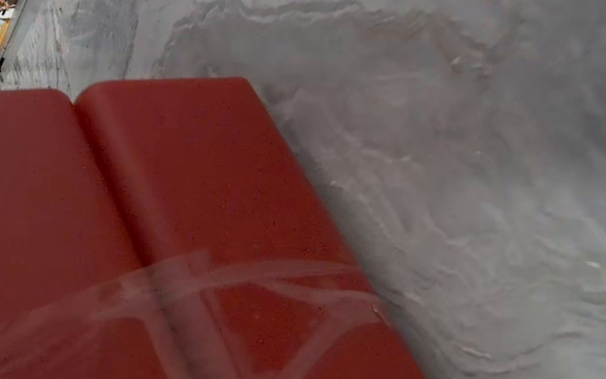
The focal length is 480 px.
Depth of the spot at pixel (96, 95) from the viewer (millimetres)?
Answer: 133 millimetres
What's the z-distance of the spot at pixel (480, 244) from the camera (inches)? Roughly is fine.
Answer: 6 inches
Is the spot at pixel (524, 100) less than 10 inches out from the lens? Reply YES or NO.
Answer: YES
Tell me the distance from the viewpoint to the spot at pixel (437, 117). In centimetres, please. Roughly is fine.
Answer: 15 centimetres
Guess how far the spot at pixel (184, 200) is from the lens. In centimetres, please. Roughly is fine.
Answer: 13 centimetres
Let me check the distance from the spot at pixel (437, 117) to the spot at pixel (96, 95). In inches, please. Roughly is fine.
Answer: 4 inches
